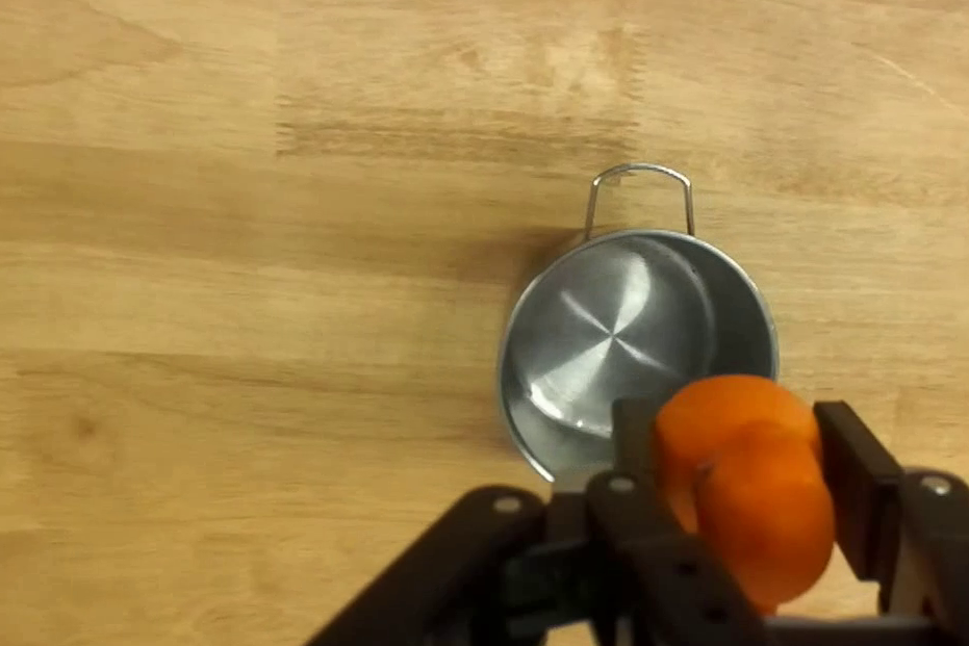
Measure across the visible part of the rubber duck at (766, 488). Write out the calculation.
True size ~ 4.4 cm
Endpoints: (678, 392), (830, 559)
Size in pixels = sqrt((830 - 678)**2 + (559 - 392)**2) = 226 px
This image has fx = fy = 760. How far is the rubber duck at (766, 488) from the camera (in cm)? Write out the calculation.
Depth = focal length * true size / size in pixels = 760 * 4.4 / 226 = 14.8 cm
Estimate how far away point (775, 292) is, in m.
0.32
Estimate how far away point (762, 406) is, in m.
0.15
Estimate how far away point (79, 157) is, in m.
0.28
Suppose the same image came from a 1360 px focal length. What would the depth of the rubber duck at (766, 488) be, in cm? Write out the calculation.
Depth = focal length * true size / size in pixels = 1360 * 4.4 / 226 = 26.5 cm
